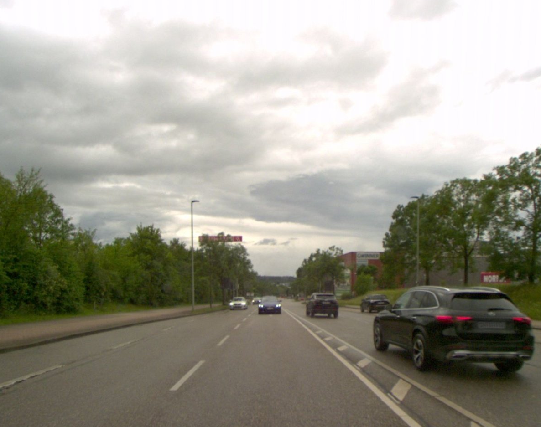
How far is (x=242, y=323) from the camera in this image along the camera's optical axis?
21734mm

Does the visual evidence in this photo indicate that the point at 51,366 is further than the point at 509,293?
No

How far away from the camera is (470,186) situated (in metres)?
40.2

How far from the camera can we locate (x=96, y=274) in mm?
34616

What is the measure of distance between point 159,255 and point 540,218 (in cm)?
3877

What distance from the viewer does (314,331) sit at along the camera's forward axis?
16.7 m

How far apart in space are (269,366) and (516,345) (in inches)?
207

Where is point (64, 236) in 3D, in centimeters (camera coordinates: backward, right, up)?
(-3631, -1786, -209)

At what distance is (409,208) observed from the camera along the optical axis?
50.0 metres

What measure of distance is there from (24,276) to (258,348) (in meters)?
19.5

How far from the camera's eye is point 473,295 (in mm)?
34872

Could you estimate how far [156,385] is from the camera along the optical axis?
7.28m

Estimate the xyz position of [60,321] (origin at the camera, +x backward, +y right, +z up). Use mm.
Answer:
(-22346, -11662, -5992)

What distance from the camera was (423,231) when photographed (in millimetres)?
44300

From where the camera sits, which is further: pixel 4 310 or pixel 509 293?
pixel 509 293

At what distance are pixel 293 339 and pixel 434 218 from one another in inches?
1236

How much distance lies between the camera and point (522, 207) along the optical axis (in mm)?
29374

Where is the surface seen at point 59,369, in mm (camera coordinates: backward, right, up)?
(-9288, -4988, -3664)

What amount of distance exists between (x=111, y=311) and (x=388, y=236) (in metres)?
37.1

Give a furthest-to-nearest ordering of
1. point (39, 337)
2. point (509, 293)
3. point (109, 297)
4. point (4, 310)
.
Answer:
1. point (109, 297)
2. point (509, 293)
3. point (4, 310)
4. point (39, 337)

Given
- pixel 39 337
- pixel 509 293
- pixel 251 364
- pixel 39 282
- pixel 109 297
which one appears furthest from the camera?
pixel 109 297

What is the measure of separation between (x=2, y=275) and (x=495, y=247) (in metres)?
31.7

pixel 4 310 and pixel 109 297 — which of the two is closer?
pixel 4 310
